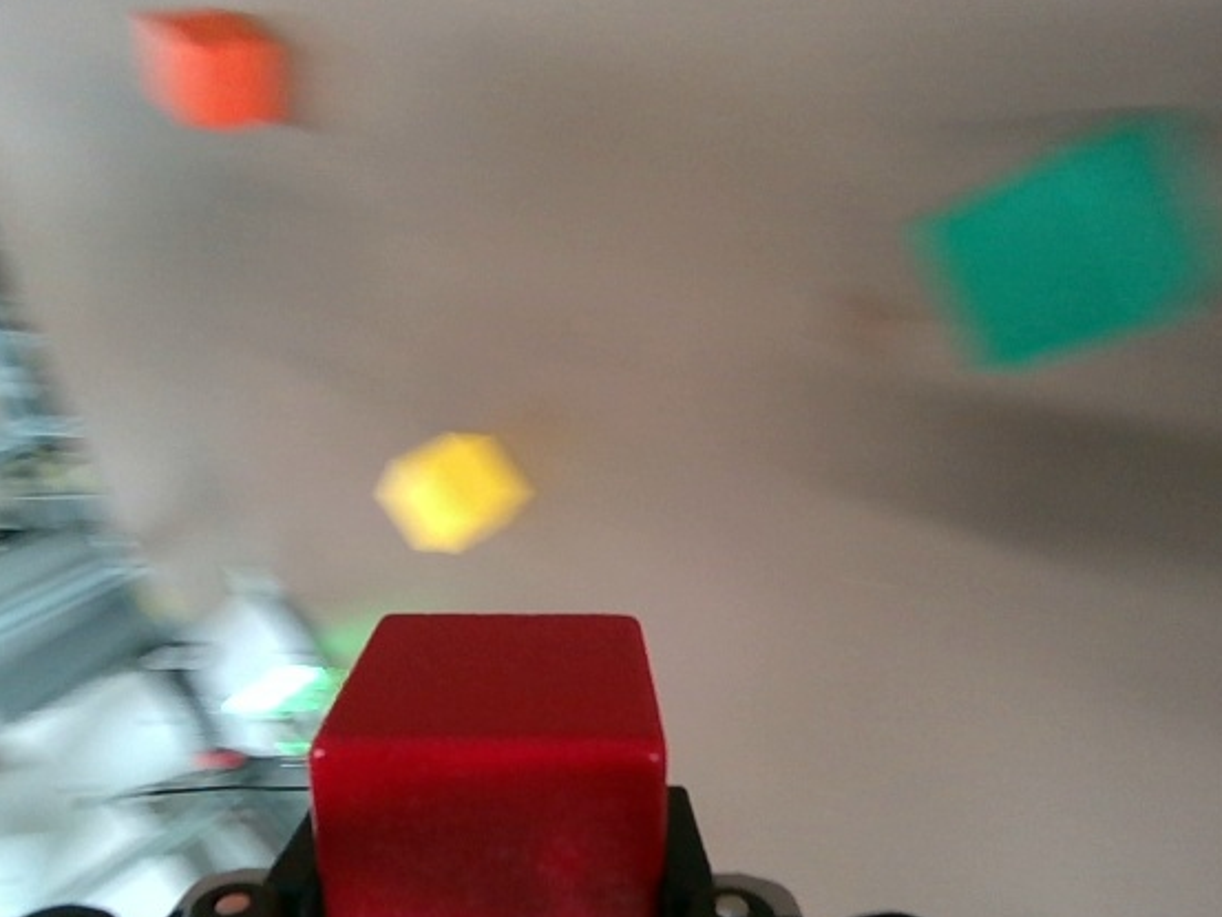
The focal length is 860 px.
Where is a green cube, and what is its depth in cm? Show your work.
Pixel: (1094, 248)
Endpoints: (948, 309), (1205, 195)
Size in the image = √((1205 − 948)² + (309 − 195)²) = 281 px
Real size ≈ 7.3 cm
Depth = focal length × real size ÷ size in the image = 860 × 7.3 ÷ 281 = 22.3 cm
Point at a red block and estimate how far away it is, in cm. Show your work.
Pixel: (489, 747)
Endpoints: (314, 821), (664, 821)
Size in the image = 664 − 314 = 350 px
Real size ≈ 5.1 cm
Depth = focal length × real size ÷ size in the image = 860 × 5.1 ÷ 350 = 12.5 cm
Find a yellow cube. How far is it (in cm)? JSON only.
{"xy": [451, 491], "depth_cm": 52.4}
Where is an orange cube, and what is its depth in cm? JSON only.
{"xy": [215, 67], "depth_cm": 50.7}
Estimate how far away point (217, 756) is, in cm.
94.6
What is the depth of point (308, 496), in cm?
78.8
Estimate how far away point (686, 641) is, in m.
0.484
